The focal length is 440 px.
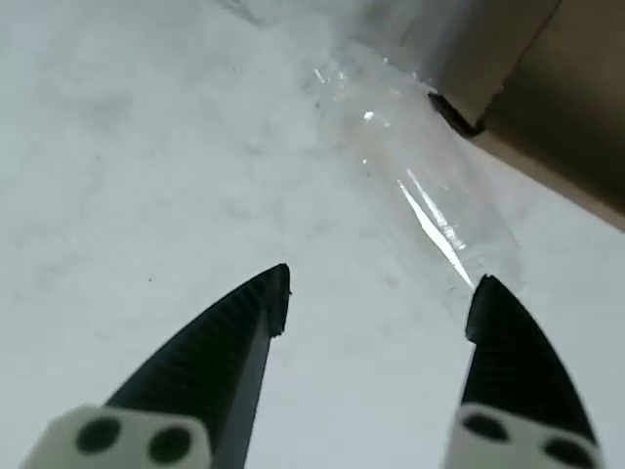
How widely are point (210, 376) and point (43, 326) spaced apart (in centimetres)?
18.7

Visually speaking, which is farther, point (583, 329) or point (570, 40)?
point (583, 329)

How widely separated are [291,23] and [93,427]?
5.86 inches

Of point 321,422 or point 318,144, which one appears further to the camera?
point 321,422

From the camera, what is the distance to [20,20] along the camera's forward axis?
16.7cm

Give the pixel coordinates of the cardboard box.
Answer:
[571,108]

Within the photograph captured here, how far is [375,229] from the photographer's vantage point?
8.29 inches

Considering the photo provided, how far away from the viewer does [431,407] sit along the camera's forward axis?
0.261 meters

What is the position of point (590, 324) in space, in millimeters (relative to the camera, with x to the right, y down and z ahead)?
(149, 50, 245)

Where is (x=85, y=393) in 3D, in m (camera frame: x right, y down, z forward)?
(-0.133, 0.089, 0.249)

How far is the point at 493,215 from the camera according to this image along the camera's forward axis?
21.0cm

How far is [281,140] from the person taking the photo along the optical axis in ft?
0.619

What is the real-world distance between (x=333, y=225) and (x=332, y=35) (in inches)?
3.23

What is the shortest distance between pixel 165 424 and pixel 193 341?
29mm

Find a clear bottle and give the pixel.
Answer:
(420, 187)

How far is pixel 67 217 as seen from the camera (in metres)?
0.205

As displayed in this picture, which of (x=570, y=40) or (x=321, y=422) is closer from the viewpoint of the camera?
(x=570, y=40)

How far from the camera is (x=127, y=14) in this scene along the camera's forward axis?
0.167 meters

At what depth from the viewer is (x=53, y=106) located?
18.3 cm
